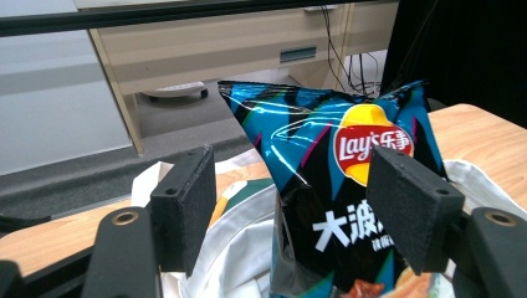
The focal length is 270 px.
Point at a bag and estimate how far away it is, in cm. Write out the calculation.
Position in the image: (336, 186)
Opposite edges: (321, 89), (370, 281)
Span in pixels = sqrt((370 - 321)^2 + (281 - 89)^2) = 198 px
True span: about 12.4 cm
Distance = focal length * true span / span in pixels = 270 * 12.4 / 198 = 16.9 cm
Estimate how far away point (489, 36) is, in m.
1.137
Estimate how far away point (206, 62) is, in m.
1.236
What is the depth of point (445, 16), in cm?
114.7
